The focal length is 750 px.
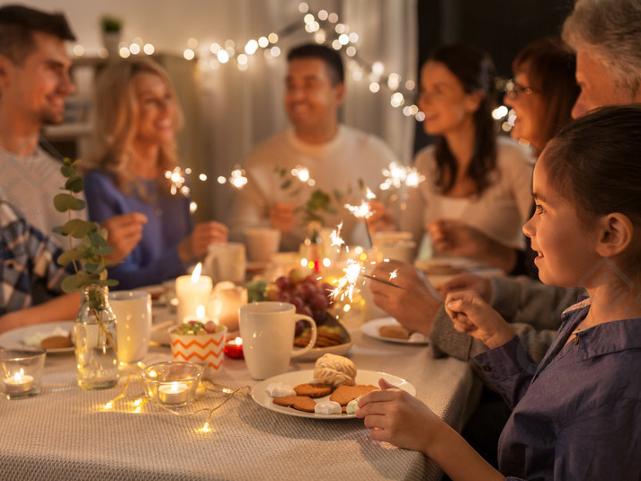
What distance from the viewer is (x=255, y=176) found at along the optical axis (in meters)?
3.51

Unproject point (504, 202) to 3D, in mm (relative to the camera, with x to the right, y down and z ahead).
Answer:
(717, -146, 2971)

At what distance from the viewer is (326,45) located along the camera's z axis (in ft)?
13.4

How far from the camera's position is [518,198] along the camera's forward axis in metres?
2.95

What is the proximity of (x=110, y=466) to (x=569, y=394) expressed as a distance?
2.05 ft

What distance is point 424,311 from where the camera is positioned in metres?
1.61

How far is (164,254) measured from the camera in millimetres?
2594

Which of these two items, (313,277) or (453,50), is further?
(453,50)

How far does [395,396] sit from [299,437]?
0.15m

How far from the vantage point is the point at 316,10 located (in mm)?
4129

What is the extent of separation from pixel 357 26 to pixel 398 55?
0.27 metres

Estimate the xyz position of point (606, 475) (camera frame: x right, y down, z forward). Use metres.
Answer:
(0.36, 0.29, 0.94)

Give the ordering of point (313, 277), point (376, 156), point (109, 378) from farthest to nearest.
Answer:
point (376, 156) > point (313, 277) > point (109, 378)

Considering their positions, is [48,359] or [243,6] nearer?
[48,359]

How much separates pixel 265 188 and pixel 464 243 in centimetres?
124

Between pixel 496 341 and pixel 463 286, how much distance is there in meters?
0.41

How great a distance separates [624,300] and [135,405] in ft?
2.54

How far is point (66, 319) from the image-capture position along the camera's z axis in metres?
1.84

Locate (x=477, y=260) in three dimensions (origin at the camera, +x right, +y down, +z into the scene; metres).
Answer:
(0.56, 0.07, 2.71)

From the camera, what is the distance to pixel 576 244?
3.51 feet

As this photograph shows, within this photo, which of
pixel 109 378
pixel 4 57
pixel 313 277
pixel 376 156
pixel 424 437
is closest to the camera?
pixel 424 437

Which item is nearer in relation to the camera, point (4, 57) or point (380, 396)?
point (380, 396)

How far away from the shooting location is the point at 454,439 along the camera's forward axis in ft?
3.44
